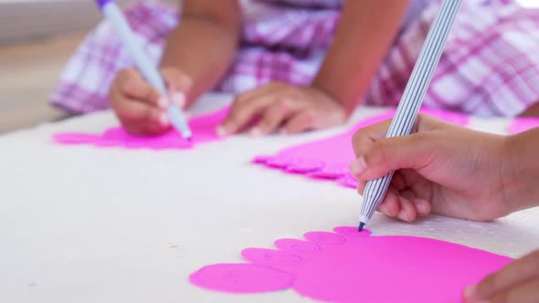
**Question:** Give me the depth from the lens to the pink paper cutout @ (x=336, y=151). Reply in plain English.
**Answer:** The pink paper cutout @ (x=336, y=151) appears at a camera distance of 32.2 inches.

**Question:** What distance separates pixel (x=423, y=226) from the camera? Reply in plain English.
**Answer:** The photo places pixel (x=423, y=226) at a depth of 25.1 inches.

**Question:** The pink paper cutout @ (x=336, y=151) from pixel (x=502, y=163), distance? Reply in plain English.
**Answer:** A straight line from the pink paper cutout @ (x=336, y=151) to pixel (x=502, y=163) would be 8.6 inches long.

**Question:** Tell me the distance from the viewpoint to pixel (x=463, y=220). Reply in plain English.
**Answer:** Measured from the camera, pixel (x=463, y=220) is 25.5 inches away.

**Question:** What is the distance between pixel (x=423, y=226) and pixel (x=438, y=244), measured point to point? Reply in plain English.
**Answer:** Between pixel (x=423, y=226) and pixel (x=438, y=244), the distance is 1.2 inches.

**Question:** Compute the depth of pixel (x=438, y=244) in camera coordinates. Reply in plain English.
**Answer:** The depth at pixel (x=438, y=244) is 24.0 inches.

